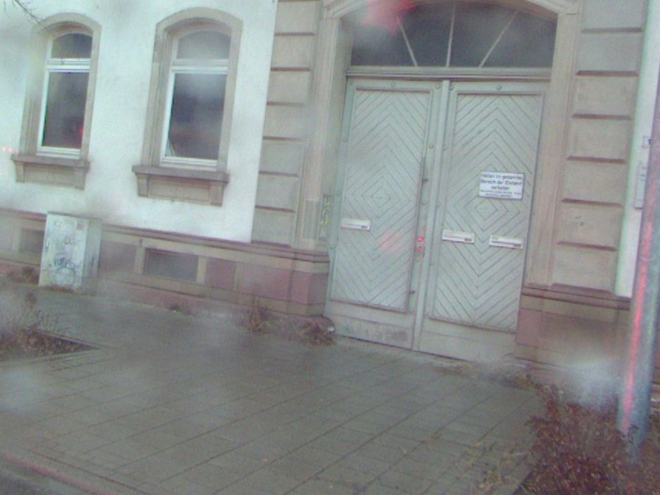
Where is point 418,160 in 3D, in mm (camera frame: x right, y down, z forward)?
(1030, -1010, 9877)

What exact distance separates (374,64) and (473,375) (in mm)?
3877

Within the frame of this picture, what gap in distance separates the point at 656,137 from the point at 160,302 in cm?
619

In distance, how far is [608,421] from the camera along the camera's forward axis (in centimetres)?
568

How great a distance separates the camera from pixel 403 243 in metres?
9.97

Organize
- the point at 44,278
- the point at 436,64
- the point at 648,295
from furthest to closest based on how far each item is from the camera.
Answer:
the point at 44,278 > the point at 436,64 > the point at 648,295

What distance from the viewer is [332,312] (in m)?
10.3

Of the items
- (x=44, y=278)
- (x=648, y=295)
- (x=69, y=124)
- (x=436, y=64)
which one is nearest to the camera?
(x=648, y=295)

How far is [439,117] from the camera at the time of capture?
9.80m

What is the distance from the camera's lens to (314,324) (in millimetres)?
9644

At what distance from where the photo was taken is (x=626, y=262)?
8.57m

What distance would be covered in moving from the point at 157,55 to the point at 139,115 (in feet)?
2.73

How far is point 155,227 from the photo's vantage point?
10899 mm

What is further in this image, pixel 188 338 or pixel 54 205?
pixel 54 205

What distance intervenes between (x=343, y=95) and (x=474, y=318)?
3.08 meters

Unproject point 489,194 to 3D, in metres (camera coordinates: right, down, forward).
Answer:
(1.78, -0.59, 9.55)

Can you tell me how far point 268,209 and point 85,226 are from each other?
2.75 meters

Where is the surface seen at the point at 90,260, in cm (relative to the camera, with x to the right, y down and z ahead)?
(-335, 18, 1096)

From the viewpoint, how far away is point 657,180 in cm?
846

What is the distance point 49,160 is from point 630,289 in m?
7.89

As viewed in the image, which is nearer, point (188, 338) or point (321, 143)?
point (188, 338)

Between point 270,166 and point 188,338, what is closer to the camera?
point 188,338

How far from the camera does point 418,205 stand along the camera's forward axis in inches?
389
